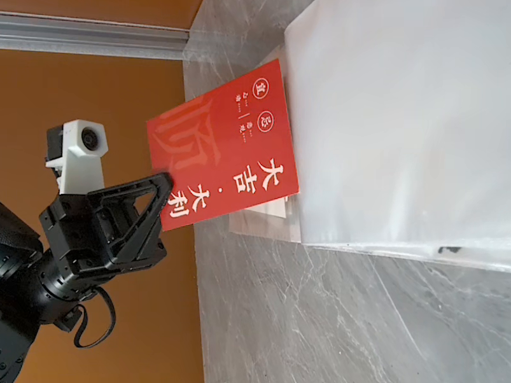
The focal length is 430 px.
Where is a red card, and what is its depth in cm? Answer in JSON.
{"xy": [219, 141], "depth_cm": 33.8}
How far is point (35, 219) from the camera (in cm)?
73.0
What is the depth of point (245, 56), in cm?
45.8
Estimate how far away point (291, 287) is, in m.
0.388
